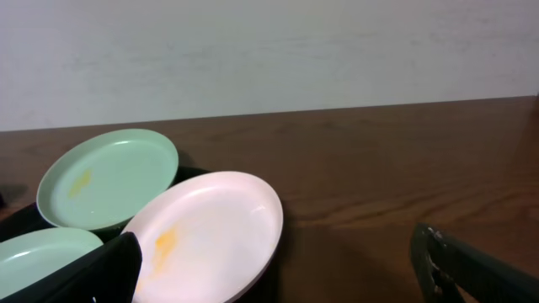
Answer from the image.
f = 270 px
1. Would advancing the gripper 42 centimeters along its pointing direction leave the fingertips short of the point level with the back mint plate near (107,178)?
Nope.
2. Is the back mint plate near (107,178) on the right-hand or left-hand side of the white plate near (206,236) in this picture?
Left.
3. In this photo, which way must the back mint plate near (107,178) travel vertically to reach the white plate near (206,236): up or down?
Down.
